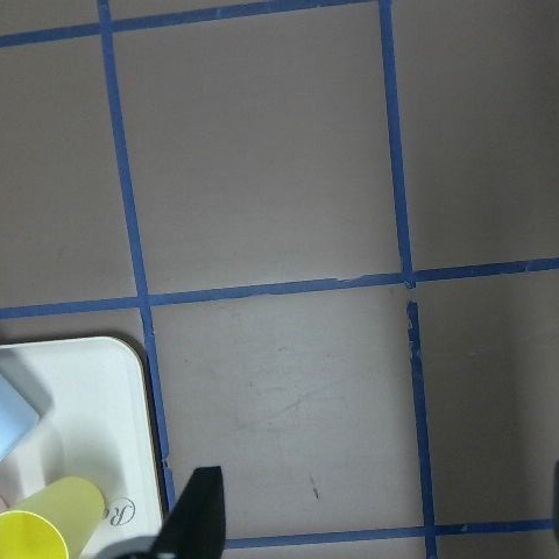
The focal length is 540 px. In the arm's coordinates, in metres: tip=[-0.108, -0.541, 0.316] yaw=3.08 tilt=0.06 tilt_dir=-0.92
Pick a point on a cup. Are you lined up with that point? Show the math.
Cup: at (52, 523)
Where the gripper would land: (375, 320)
Error right in the picture ≈ -0.263 m
Error up in the picture ≈ -0.150 m
Picture right, in the arm's axes = (cos(yaw), sin(yaw)) = (cos(3.08), sin(3.08)) = (-0.998, 0.062)
Picture up, in the arm's axes = (-sin(yaw), cos(yaw)) = (-0.062, -0.998)
Move = error right * picture right + error up * picture up = -0.263 * (-0.998, 0.062) + (-0.150) * (-0.062, -0.998) = (0.272, 0.133) m
Target = tip + move = (-0.108, -0.541) + (0.272, 0.133) = (0.164, -0.408) m
Length of the move = sqrt(0.272^2 + 0.133^2) = 0.303 m
Lined up (within 0.02 m)? 0.303 >= 0.02, so no
